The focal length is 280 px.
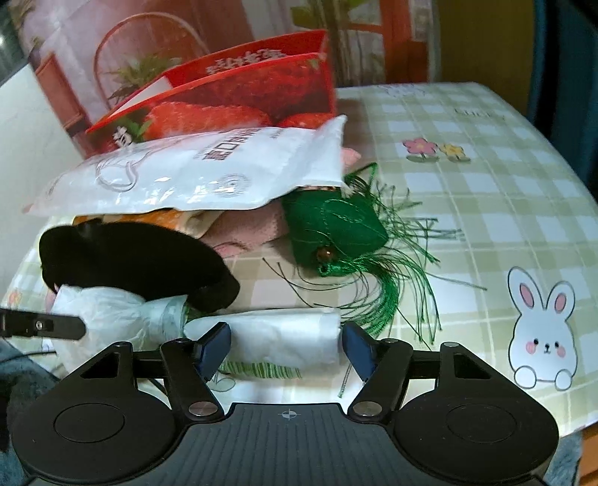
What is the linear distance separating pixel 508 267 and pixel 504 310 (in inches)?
1.56

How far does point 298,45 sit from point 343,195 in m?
0.34

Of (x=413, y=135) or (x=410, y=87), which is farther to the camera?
(x=410, y=87)

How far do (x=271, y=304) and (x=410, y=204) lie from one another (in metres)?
0.15

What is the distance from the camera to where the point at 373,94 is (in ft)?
1.35

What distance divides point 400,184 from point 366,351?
0.679ft

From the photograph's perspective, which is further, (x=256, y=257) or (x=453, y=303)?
(x=256, y=257)

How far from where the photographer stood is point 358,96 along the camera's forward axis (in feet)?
1.35

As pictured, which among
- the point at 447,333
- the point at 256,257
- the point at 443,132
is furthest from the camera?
the point at 443,132

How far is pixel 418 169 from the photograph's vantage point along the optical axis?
26.1cm

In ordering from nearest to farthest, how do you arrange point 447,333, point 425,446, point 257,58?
point 425,446, point 447,333, point 257,58

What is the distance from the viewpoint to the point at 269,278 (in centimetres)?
22.0

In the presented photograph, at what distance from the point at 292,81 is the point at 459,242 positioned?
19.7 centimetres

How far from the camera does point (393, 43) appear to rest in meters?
0.43

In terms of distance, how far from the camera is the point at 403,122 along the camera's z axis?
328mm

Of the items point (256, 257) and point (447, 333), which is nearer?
point (447, 333)

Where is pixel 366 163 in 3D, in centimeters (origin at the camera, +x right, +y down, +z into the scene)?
(8.9, -10.6, 28.5)

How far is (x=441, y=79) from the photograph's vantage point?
18.13 inches

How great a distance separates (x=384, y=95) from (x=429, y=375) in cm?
47.0

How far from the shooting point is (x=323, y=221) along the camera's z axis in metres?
0.18

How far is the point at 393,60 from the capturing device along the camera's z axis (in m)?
0.46

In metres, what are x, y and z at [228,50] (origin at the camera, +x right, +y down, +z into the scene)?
(-0.095, -0.351, 0.363)

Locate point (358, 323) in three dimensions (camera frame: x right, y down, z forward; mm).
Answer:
(49, 42, 181)
